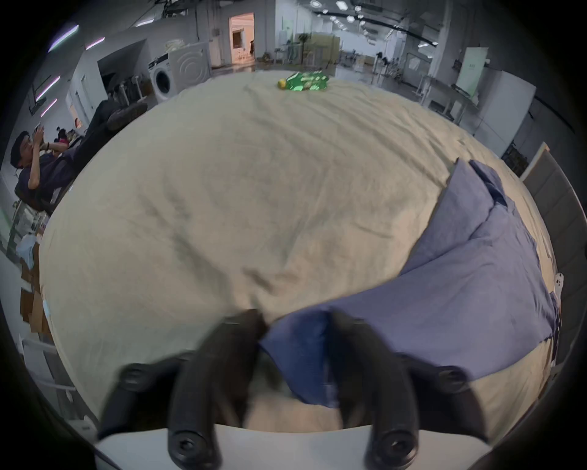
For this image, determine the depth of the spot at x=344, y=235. Around 0.143 m.
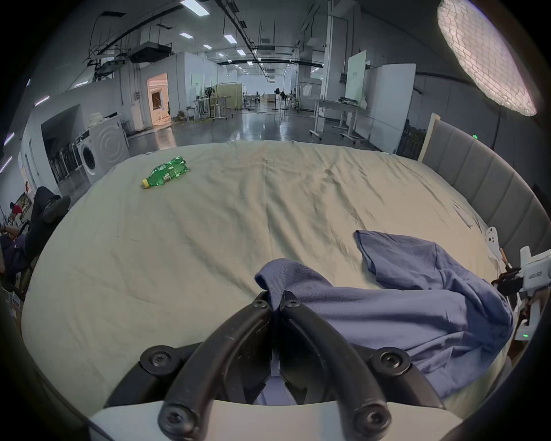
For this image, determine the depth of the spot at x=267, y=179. Around 0.442 m.
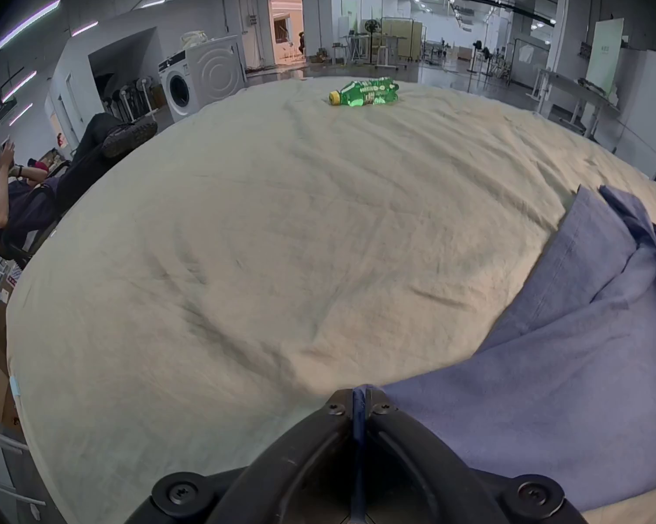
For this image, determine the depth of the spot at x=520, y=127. Around 0.390 m.
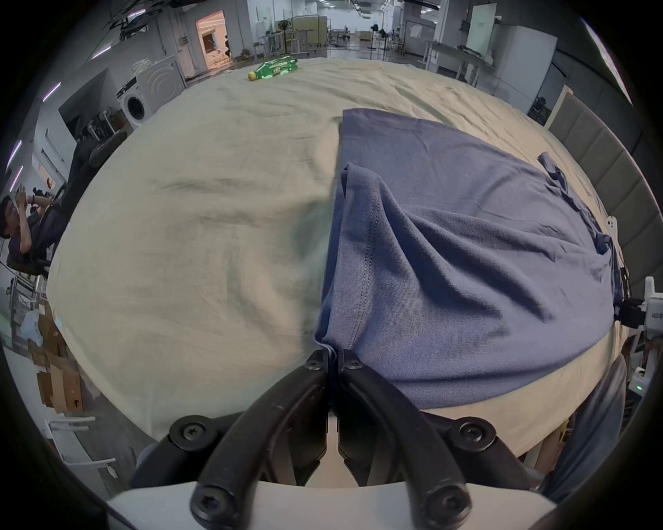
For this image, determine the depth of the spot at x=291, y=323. Around 0.127 m.
